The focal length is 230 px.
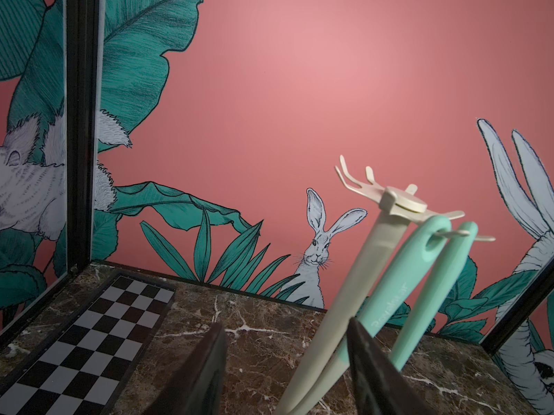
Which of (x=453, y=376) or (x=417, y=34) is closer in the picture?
(x=417, y=34)

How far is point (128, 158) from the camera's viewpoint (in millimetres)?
485

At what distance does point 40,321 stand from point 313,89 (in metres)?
0.613

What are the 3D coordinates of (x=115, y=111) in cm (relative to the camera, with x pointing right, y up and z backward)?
(-30.8, 17.2, -45.0)

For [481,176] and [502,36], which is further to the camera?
[481,176]

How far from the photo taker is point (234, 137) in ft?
1.583

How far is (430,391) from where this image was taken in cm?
52.5

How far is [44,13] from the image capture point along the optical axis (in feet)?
1.086

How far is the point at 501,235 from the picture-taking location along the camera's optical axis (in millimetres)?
619

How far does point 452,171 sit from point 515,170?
16.4 centimetres

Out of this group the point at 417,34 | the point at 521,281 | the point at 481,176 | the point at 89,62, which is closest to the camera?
the point at 89,62

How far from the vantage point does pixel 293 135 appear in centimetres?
49.0

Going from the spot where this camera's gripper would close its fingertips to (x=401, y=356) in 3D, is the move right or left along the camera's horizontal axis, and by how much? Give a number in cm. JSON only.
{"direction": "right", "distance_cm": 7.6}

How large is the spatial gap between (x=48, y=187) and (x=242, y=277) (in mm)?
421

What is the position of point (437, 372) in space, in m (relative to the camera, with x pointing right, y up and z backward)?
(0.399, -0.384, -0.575)

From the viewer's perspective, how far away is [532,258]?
64.7 cm

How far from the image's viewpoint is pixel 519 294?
2.287 ft

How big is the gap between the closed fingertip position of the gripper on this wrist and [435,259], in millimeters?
86

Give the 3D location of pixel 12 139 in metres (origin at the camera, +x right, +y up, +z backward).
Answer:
(-0.372, 0.090, -0.338)

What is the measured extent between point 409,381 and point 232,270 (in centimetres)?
47.4

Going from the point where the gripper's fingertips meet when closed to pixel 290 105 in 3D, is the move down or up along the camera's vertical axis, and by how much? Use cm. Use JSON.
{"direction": "up", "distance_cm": 24.3}

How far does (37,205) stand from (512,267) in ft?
3.738

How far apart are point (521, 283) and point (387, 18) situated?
0.804 m

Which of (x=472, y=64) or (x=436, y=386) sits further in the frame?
(x=436, y=386)

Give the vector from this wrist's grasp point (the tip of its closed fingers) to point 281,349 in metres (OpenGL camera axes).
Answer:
(0.006, -0.231, -0.399)

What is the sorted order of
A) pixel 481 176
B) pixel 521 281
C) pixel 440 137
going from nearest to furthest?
pixel 440 137
pixel 481 176
pixel 521 281

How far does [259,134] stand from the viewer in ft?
1.586
